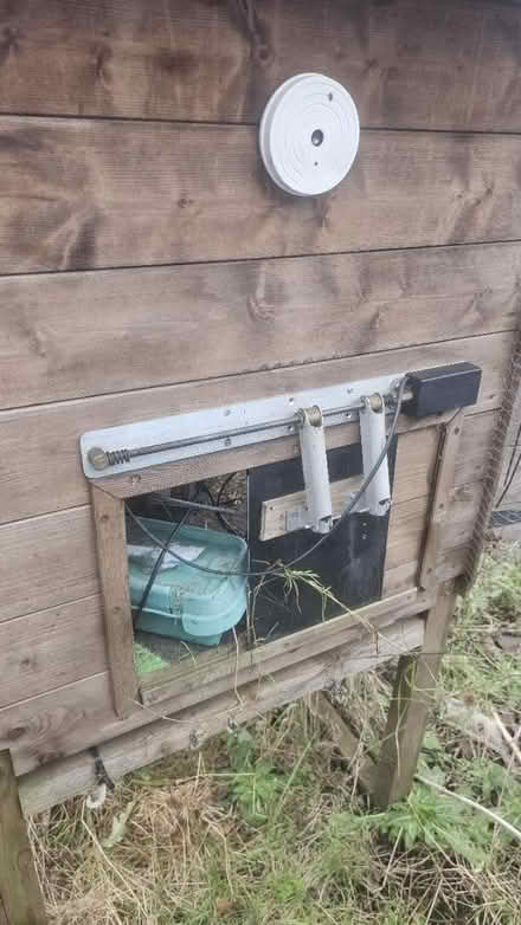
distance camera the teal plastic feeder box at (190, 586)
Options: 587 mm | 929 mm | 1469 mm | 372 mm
929 mm
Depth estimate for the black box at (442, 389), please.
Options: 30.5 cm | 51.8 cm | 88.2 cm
88.2 cm
